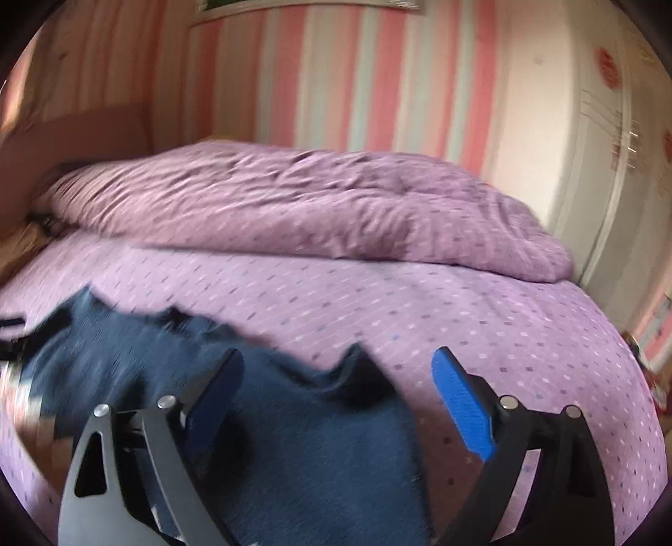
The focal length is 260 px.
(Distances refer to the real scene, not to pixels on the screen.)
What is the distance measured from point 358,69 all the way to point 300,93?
33.7 cm

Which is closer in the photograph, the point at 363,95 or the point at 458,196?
the point at 458,196

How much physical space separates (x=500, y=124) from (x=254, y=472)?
1.661 m

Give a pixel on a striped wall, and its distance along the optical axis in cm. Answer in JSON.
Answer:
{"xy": [357, 84], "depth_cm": 107.4}

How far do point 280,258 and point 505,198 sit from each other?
0.723m

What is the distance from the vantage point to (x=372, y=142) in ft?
4.080

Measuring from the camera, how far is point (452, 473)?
0.621ft

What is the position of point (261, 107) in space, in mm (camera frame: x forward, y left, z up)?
(1182, 419, 941)

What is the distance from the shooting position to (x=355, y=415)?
215 mm

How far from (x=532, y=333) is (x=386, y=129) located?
3.990 feet

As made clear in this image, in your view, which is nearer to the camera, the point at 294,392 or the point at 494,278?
the point at 294,392

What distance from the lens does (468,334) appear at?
0.362m

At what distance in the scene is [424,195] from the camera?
0.623 m

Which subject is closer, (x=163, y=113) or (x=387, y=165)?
(x=387, y=165)

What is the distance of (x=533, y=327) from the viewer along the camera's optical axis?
1.222ft

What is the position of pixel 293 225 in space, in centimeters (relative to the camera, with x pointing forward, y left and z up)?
(49.3, 8.3, 9.8)

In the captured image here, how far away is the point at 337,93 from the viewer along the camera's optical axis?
1.113m

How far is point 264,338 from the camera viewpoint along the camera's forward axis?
0.336 m
